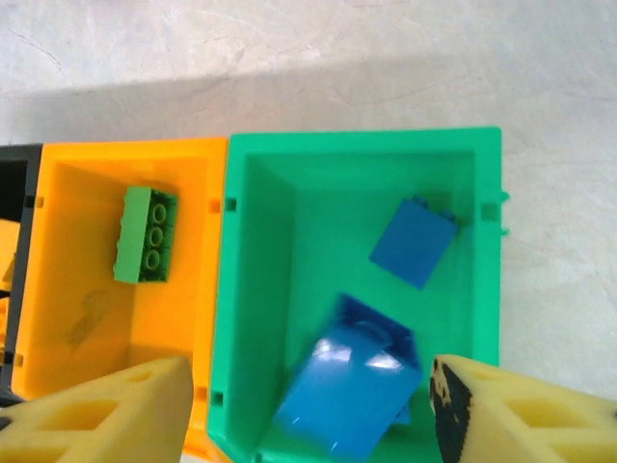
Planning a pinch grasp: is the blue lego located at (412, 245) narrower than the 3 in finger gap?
Yes.

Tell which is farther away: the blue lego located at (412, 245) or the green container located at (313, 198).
The farther one is the green container.

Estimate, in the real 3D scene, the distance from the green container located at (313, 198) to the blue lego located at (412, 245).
About 76 mm, straight-line.

